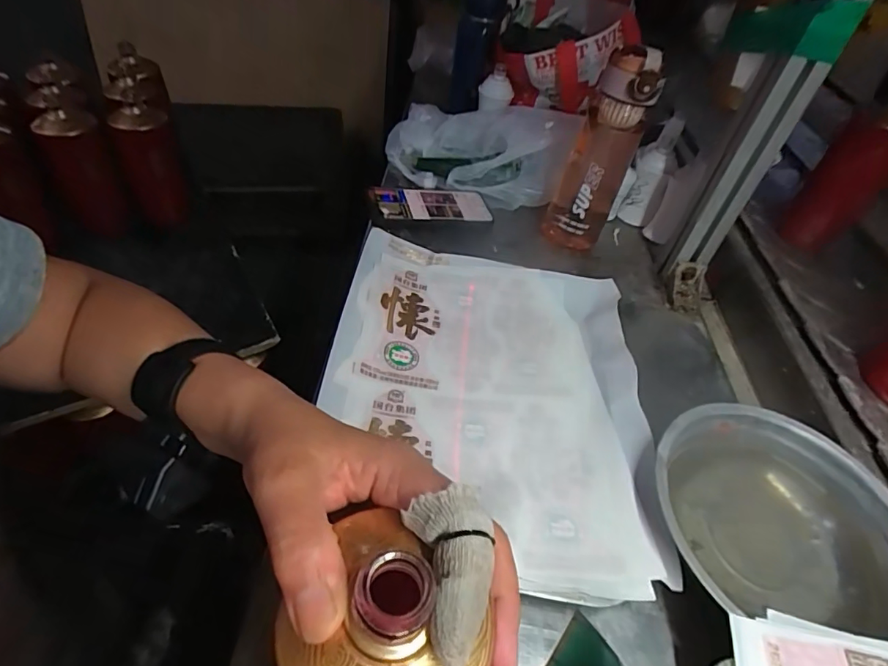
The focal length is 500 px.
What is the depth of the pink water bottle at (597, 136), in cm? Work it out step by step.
Edge pixels: (645, 47), (562, 247)
True size parallel to the image plane: about 26.8 cm
Size in pixels = sqrt((645 - 562)^2 + (247 - 47)^2) = 217 px
Distance = focal length * true size / size in pixels = 500 * 26.8 / 217 = 61.8 cm
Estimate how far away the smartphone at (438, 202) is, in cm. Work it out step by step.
Edge pixels: (372, 203), (488, 208)
True size parallel to the image plane: about 15.5 cm
Size in pixels = sqrt((488 - 372)^2 + (208 - 203)^2) = 116 px
Distance = focal length * true size / size in pixels = 500 * 15.5 / 116 = 66.8 cm
